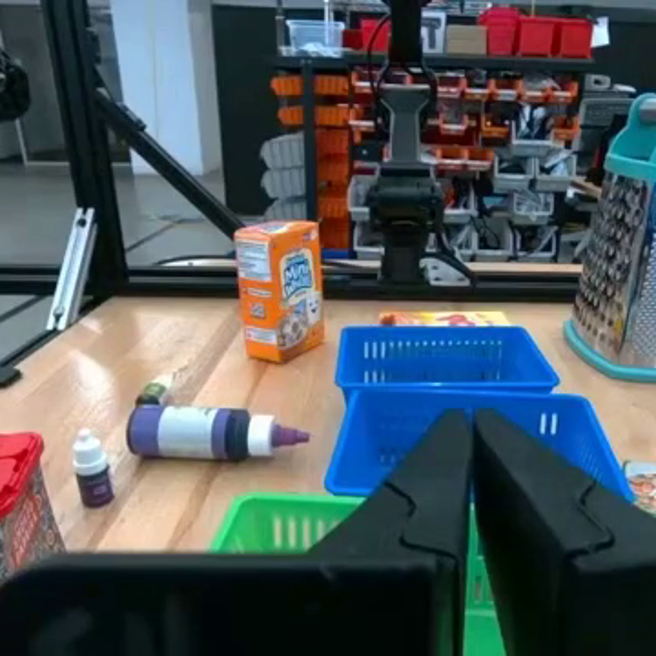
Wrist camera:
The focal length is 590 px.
In reality, the purple-capped bottle at [214, 434] is 33 millimeters wide.
Taking its longest dimension, the purple-capped bottle at [214, 434] measures about 119 millimeters.
Relative to the camera, the purple-capped bottle at [214, 434] sits at a depth of 389 millimeters.
